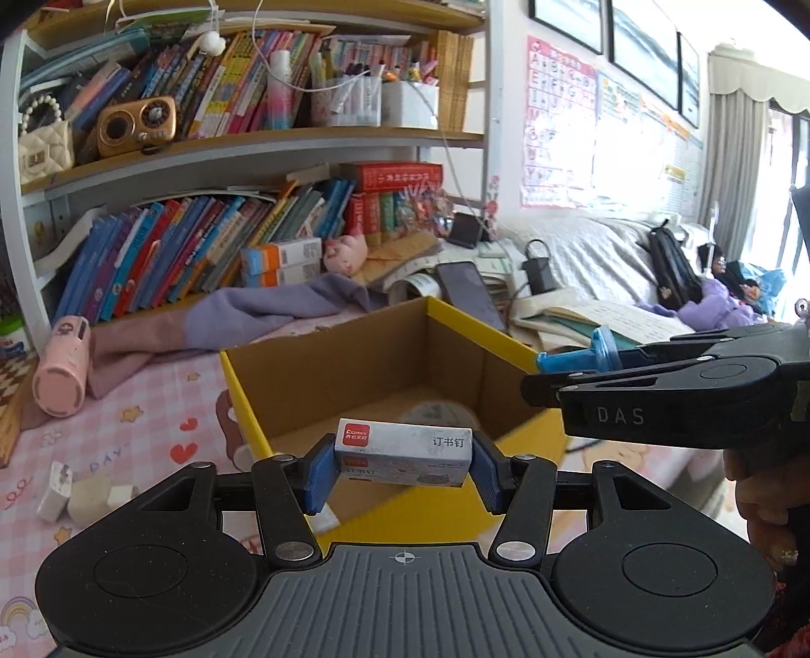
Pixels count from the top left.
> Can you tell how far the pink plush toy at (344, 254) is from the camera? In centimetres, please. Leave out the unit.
68.1
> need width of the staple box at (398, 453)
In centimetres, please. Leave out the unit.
2.2
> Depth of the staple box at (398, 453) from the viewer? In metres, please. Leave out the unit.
0.125
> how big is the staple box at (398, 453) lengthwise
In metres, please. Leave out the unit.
0.046
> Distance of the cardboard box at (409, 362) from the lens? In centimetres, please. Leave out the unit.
44.9
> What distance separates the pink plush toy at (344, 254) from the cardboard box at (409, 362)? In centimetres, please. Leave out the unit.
32.2
